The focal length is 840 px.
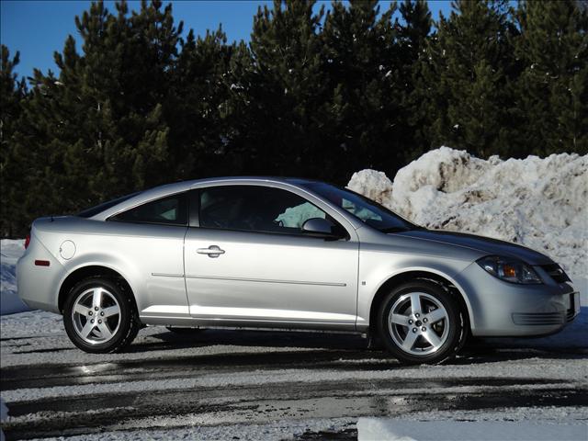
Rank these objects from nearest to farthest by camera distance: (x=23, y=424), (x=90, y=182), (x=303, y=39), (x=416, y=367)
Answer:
(x=23, y=424)
(x=416, y=367)
(x=90, y=182)
(x=303, y=39)

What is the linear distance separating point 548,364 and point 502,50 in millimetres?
30802

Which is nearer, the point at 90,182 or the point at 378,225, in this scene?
the point at 378,225

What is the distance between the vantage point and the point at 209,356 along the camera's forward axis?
6.99m

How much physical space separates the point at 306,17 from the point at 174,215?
29.6 metres

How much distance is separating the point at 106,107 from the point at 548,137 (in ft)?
54.7

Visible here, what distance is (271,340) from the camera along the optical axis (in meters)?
7.83

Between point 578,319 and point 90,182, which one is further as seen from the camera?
point 90,182

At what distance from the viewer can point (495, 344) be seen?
24.4 feet

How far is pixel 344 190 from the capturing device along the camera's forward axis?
25.2 ft

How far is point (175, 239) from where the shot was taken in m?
7.02

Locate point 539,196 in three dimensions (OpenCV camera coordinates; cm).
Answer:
(444, -44, 1511)

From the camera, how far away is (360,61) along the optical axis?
37.4 metres

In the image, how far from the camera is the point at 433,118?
119 ft

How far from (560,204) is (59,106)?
71.7 ft

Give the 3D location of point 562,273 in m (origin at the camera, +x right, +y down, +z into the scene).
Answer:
(2.21, 0.44, 6.89)

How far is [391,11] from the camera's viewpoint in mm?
37844

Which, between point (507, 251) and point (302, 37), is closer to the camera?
point (507, 251)

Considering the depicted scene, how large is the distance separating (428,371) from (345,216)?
143 centimetres

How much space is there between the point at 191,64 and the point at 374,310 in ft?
93.6

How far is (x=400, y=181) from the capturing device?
656 inches

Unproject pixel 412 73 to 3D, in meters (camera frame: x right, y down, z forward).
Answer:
(5.32, -6.65, 37.75)

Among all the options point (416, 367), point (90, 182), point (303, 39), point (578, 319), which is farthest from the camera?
point (303, 39)
